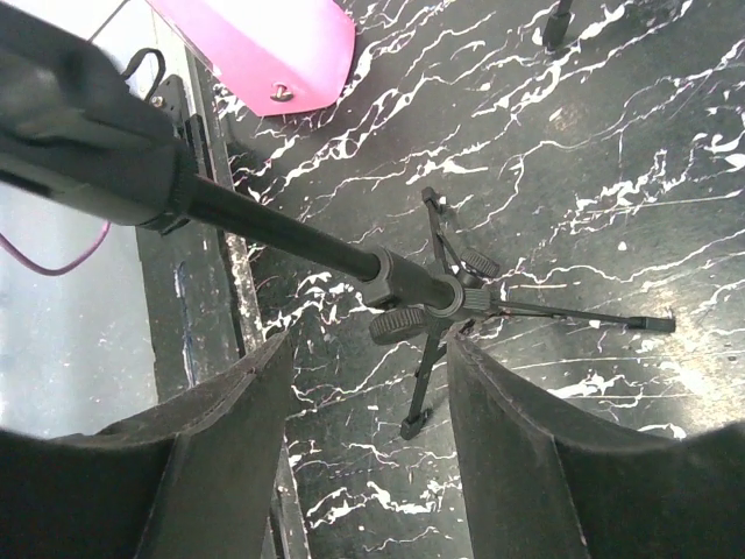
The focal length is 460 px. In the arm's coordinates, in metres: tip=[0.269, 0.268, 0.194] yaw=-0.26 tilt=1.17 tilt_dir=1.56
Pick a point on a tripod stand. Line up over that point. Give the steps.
Tripod stand: pixel (399, 319)
Going straight down, the gripper lands at: (504, 369)
Error right in the image ≈ -0.008 m
Error up in the image ≈ 0.015 m
Image right, in the arm's axes = (cos(yaw), sin(yaw)) = (cos(-0.26), sin(-0.26)) = (0.966, -0.257)
Image up, in the arm's axes = (-sin(yaw), cos(yaw)) = (0.257, 0.966)
Move = error right · image right + error up · image up = -0.008 · (0.966, -0.257) + 0.015 · (0.257, 0.966) = (-0.004, 0.017) m
Goal = tip + move = (0.269, 0.268) + (-0.004, 0.017) = (0.265, 0.285) m
Distance to move = √((-0.004)² + 0.017²) = 0.017 m
Lined up already (within 0.02 m)? 0.017 < 0.02, so yes
